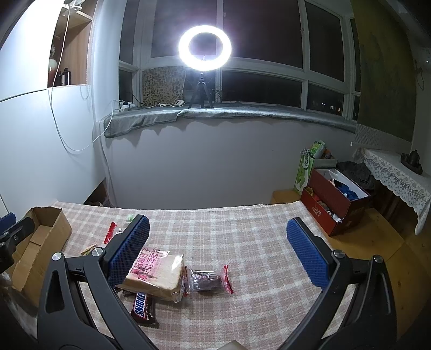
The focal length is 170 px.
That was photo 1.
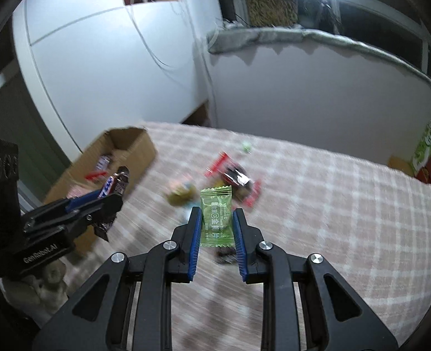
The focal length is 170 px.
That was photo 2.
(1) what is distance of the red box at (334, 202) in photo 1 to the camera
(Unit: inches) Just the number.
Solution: 23.0
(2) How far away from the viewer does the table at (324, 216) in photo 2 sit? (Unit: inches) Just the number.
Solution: 7.4
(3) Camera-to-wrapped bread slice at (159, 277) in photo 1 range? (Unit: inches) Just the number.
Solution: 7.6
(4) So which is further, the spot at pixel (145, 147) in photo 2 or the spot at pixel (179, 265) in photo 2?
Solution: spot at pixel (145, 147) in photo 2
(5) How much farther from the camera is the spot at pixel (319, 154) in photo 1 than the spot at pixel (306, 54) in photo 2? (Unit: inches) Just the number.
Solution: 13.1
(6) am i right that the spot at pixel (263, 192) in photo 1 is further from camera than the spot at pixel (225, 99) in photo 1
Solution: no
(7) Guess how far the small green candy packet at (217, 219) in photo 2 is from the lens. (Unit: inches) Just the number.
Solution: 5.3
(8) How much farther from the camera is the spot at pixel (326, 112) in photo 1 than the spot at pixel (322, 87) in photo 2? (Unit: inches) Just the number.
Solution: 39.3
